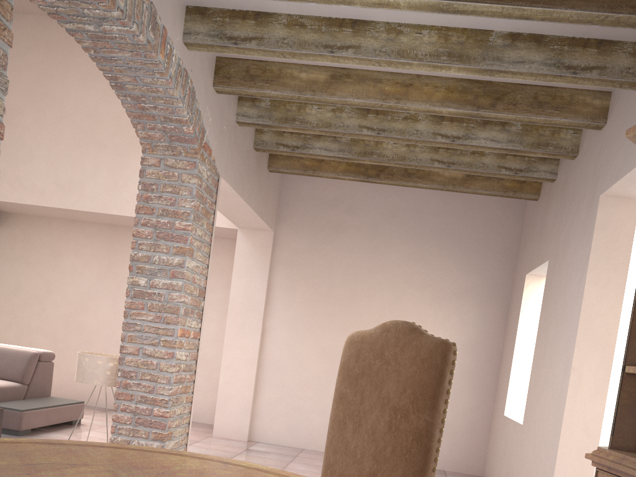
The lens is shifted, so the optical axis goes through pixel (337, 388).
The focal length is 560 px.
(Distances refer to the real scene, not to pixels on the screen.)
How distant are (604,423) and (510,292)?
325 centimetres

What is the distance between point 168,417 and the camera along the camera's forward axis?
12.4 feet

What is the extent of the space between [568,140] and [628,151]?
1.09 m

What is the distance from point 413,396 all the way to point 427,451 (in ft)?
0.61

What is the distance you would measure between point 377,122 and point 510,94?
101 centimetres

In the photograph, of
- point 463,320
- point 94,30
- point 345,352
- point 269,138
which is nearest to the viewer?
point 345,352

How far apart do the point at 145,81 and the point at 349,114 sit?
1574 mm

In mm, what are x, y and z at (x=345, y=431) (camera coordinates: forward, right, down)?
(2084, 29, 157)

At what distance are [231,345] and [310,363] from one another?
857 millimetres

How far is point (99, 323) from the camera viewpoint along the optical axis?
22.8 ft

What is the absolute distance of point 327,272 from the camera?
5.95m

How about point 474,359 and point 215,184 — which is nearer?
point 215,184

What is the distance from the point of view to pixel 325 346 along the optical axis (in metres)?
5.99

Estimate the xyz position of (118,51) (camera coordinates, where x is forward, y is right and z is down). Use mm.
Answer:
(2913, -1129, -1744)

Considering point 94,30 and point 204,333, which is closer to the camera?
point 94,30

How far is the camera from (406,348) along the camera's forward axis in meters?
1.94

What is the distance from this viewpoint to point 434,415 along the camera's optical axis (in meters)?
1.86

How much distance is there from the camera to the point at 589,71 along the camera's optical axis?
2969 mm

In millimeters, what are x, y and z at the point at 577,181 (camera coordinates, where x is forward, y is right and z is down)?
(3926, 1679, -1445)

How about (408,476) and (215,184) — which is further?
(215,184)

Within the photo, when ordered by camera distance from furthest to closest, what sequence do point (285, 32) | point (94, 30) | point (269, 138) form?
point (269, 138) > point (285, 32) > point (94, 30)

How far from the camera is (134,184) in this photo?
611cm

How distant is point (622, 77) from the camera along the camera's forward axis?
2.95 metres
